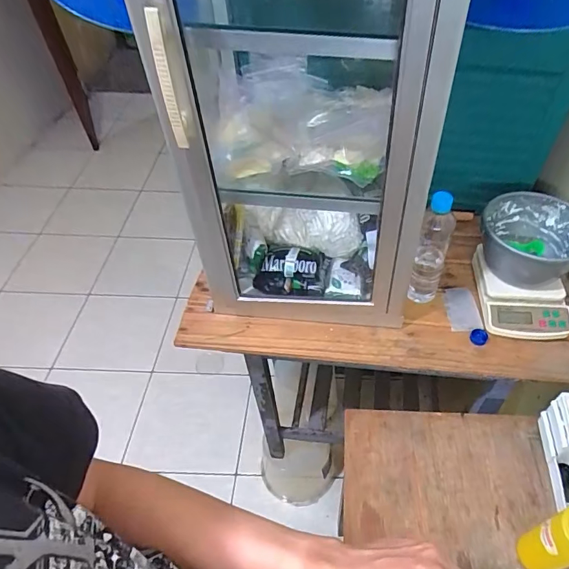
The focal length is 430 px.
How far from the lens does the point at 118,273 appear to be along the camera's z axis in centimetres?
211.6

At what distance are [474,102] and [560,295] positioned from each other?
396mm

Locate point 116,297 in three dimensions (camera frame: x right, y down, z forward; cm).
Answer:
(-72.8, 7.2, 200.0)

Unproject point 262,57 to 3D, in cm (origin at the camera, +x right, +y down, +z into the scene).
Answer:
(-2.8, -34.6, 71.3)

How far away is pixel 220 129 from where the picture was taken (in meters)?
0.723

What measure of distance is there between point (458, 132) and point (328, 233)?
36.4 cm

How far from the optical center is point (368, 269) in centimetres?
78.5

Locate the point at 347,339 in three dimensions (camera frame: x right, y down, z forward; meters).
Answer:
(0.119, 0.105, 0.768)

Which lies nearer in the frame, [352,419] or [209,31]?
[209,31]

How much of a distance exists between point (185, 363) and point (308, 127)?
1232 millimetres

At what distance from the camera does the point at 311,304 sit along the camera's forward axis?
764 mm

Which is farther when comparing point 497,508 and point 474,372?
point 474,372

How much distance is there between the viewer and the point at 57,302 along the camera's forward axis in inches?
80.56

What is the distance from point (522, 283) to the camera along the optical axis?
752 mm

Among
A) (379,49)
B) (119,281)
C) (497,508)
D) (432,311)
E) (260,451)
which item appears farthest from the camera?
(119,281)

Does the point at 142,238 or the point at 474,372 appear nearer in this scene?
the point at 474,372

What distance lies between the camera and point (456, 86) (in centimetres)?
76.7

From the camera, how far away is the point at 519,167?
91.8 cm

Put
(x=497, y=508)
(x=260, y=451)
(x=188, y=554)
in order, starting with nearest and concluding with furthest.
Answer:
(x=188, y=554) < (x=497, y=508) < (x=260, y=451)

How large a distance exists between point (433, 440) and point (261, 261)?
44.7cm

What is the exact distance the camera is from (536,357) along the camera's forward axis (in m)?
0.710

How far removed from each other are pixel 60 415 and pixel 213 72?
66.3 cm

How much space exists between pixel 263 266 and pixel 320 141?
0.771 ft
